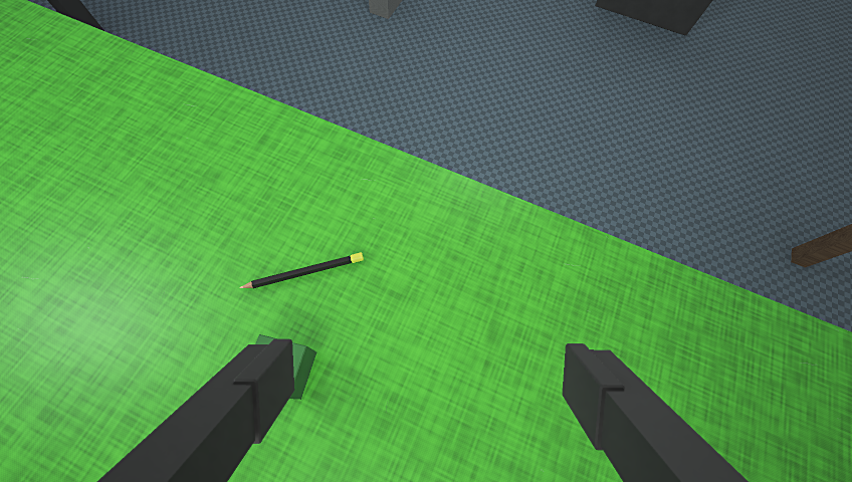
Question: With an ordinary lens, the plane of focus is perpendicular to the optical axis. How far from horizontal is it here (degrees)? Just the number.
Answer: 23

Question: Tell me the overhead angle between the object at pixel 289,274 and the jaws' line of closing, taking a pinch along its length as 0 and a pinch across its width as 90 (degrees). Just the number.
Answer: 18

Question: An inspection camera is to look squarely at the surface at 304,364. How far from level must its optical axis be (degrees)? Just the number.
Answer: 1

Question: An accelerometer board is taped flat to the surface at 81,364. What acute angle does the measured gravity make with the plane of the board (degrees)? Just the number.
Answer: 90

